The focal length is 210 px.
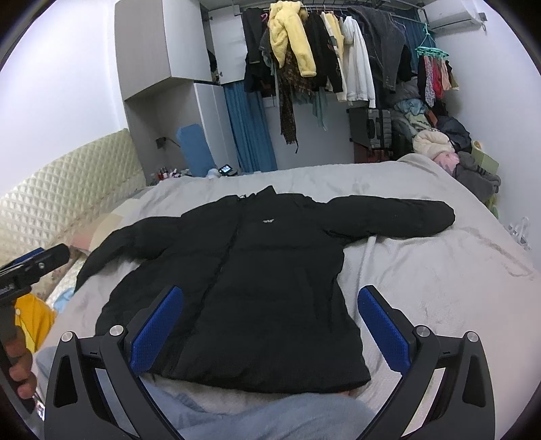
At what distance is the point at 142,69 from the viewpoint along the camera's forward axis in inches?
36.81

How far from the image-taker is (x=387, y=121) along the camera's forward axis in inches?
61.75

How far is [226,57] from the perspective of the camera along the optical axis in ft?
5.540

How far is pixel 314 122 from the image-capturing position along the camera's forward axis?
2204 millimetres

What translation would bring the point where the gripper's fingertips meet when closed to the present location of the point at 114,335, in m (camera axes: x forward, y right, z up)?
(-0.072, -0.063, -0.007)

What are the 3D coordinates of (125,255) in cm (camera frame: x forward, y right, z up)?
(59.5, -49.3, -9.9)

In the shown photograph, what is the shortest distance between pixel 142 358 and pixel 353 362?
266mm

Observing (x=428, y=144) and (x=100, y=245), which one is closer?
(x=100, y=245)

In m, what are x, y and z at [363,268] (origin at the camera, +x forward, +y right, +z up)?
(0.424, 0.213, -0.092)

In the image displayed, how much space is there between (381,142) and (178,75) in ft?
6.084

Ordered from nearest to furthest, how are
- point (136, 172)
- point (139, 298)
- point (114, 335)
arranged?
point (114, 335), point (139, 298), point (136, 172)

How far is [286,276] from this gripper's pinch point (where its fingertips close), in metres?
0.305

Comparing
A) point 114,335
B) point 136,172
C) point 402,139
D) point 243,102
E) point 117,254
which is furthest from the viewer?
point 243,102

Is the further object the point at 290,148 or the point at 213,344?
the point at 290,148

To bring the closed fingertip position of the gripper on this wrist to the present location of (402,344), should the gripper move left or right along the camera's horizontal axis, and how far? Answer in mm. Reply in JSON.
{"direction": "right", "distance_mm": 51}

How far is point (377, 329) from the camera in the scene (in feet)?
0.266

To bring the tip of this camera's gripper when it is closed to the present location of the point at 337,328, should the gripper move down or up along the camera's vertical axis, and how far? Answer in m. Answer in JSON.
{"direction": "down", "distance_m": 0.123}

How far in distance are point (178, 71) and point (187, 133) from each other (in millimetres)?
484

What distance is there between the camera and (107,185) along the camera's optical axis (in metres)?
0.993

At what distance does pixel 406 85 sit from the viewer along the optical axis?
1332mm

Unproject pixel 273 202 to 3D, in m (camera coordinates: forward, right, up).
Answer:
(0.699, 0.016, 0.083)

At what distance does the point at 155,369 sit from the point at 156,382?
0.079 meters

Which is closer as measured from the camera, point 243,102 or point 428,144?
point 428,144

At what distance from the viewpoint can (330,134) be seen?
2281mm

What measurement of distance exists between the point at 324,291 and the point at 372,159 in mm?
1889

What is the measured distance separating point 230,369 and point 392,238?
0.495 meters

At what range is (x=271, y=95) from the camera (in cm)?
204.4
